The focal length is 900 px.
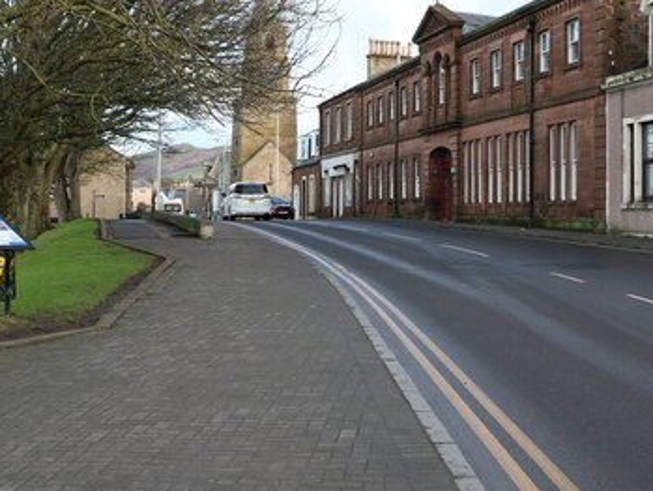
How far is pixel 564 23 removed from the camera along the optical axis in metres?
31.6

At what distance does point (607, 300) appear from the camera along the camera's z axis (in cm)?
1304

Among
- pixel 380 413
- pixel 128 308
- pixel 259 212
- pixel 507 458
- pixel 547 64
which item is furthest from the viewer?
pixel 259 212

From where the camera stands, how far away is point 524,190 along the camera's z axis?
34.8 metres

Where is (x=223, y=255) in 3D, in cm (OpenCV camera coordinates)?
(-245, 23, 2204)

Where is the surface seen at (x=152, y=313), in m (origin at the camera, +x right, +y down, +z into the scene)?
(-2.41, 0.94, 12.96)

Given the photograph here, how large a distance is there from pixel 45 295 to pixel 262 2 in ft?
23.7

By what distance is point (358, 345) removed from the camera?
10072 mm

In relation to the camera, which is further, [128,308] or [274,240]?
[274,240]

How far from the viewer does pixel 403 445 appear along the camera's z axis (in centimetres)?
611

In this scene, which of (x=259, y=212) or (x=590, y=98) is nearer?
(x=590, y=98)

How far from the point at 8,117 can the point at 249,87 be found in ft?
18.3

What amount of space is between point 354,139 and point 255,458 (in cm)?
5449

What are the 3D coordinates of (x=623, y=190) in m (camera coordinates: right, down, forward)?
(9.52, -1.75, 27.95)

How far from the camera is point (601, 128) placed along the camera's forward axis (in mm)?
29192

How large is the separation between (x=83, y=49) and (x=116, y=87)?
192cm

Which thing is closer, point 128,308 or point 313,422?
point 313,422

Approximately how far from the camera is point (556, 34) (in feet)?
106

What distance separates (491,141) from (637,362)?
30394 millimetres

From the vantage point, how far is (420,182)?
46.9 meters

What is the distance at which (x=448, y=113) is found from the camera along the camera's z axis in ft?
140

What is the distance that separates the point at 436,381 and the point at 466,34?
34790 mm

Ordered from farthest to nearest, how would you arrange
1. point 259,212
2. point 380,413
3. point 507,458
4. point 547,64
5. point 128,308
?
1. point 259,212
2. point 547,64
3. point 128,308
4. point 380,413
5. point 507,458
